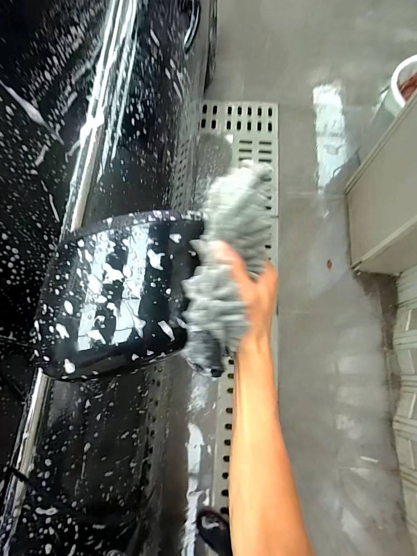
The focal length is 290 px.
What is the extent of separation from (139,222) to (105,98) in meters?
0.341

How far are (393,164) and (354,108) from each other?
2.334 ft

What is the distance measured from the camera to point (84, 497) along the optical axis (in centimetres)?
39.7

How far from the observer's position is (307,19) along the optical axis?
71.97 inches

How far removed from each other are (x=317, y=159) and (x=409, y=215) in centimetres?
73.2

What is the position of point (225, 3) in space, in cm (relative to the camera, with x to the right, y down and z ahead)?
(10.2, -160.3, 172.2)

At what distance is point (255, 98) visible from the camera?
1739 mm

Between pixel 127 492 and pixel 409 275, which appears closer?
pixel 127 492

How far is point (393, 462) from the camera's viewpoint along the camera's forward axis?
1268mm

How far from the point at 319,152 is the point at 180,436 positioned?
1.566 metres

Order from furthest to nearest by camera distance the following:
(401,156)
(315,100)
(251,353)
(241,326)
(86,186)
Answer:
1. (315,100)
2. (401,156)
3. (86,186)
4. (251,353)
5. (241,326)

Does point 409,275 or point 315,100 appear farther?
point 315,100

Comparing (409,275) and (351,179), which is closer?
(409,275)

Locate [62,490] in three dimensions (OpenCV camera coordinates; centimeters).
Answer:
(-18.6, 27.0, 37.4)

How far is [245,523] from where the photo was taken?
11.53 inches

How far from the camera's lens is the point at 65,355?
0.904ft

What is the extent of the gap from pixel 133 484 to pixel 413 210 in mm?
1124

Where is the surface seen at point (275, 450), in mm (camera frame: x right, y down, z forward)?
(68, 174, 297)

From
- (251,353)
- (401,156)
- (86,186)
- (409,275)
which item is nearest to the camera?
(251,353)

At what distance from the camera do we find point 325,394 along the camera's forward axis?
5.232ft

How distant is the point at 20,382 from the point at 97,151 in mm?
353

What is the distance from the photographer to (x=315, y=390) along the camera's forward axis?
1.638 metres

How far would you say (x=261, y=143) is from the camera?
165.0cm
